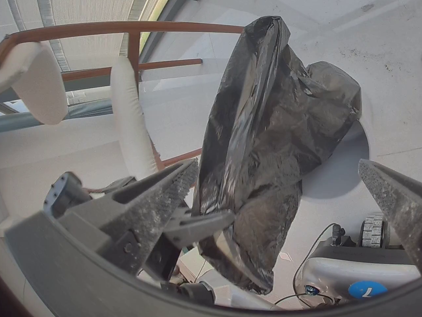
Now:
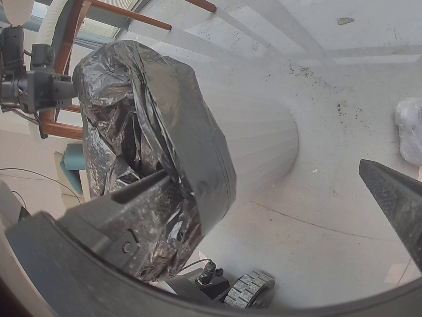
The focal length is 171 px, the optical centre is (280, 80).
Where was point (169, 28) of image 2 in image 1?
[200, 61]
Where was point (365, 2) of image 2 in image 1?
out of view
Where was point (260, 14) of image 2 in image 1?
[296, 21]
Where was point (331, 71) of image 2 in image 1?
[372, 45]
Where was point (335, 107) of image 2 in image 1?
[384, 67]
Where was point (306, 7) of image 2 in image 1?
[334, 5]
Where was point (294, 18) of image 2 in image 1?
[328, 16]
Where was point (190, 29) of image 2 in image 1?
[226, 54]
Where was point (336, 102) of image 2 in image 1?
[383, 64]
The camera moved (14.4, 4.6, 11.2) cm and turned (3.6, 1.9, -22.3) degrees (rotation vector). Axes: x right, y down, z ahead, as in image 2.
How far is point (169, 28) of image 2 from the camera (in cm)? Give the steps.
In image 1: (200, 61)
Lens distortion: too large to triangulate
Estimated depth: about 69.1 cm
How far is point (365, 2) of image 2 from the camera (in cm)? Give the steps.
In image 1: out of view, so can't triangulate
Estimated depth: about 28.8 cm
